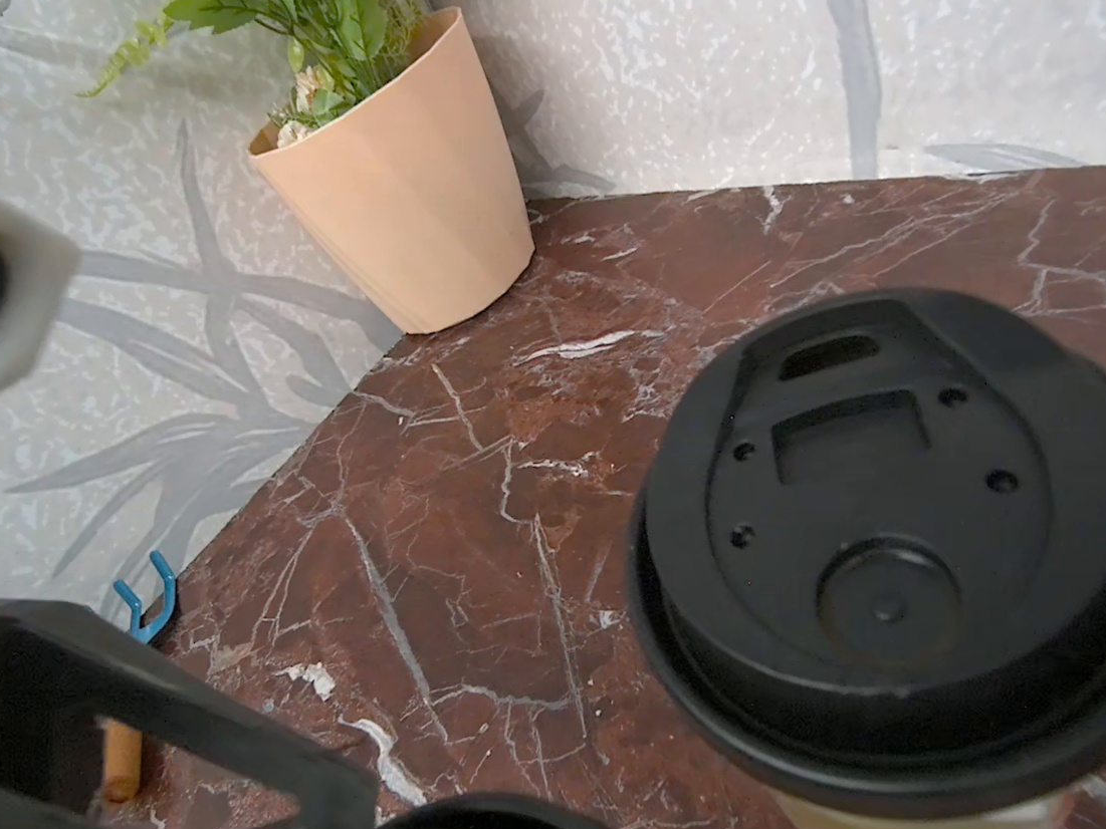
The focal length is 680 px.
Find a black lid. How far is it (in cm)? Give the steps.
Pixel: (920, 571)
Endpoints: (793, 793), (1042, 333)
Size in the image = sqrt((1042 - 793)**2 + (793 - 333)**2) = 523 px
Physical size ~ 7.7 cm
Depth = focal length * physical size / size in the image = 680 * 7.7 / 523 = 10.0 cm
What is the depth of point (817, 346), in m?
0.128
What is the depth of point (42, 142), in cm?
49.5
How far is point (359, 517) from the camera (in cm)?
49.5
